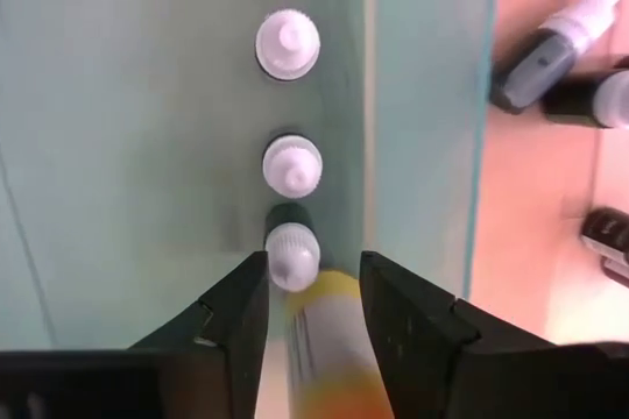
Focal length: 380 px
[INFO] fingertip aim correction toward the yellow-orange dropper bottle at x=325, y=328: Right by 0.002 m, then down by 0.021 m
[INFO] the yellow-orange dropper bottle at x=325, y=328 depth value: 0.117 m
